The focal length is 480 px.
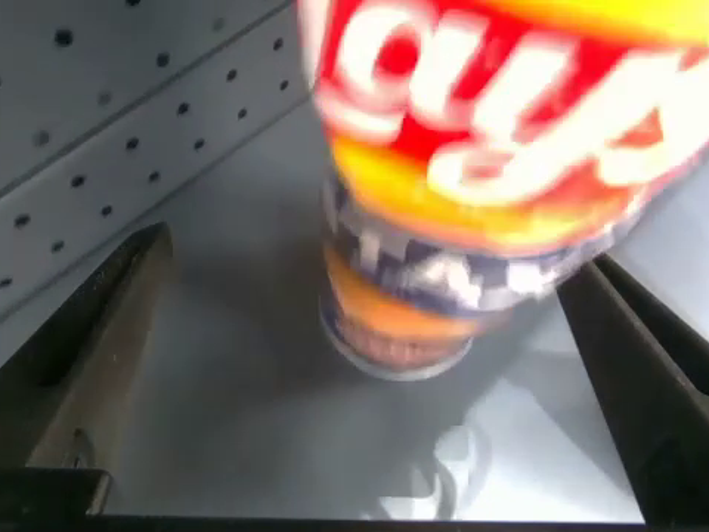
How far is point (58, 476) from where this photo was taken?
62 mm

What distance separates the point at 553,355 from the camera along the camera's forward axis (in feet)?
0.669

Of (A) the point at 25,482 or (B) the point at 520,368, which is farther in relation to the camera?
(B) the point at 520,368

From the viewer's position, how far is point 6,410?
0.070 metres

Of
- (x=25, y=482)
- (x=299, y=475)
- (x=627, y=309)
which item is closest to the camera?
(x=25, y=482)

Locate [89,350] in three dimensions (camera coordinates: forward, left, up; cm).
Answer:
(8.1, 4.6, -1.5)

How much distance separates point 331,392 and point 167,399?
65 millimetres

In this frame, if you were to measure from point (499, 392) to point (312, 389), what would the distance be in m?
0.074

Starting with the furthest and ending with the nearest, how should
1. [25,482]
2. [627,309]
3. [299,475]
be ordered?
1. [299,475]
2. [627,309]
3. [25,482]

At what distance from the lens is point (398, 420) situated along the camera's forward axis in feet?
0.619

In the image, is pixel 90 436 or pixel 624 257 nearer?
pixel 90 436

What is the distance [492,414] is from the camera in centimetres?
19.2

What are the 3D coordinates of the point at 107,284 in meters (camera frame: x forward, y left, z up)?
(0.098, 0.052, -0.004)

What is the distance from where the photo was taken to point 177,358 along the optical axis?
19.3cm

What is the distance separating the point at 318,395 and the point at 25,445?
132 mm

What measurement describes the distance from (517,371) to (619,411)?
103 mm

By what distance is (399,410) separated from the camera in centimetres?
19.0

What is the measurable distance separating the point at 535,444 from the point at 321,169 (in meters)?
0.150

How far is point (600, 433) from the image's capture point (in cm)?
19.2

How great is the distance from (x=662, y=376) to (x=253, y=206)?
0.176 meters

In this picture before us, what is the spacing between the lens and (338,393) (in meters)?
0.191

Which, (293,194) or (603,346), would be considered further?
(293,194)

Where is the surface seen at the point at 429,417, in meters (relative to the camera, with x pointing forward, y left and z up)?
(0.190, -0.028, -0.058)
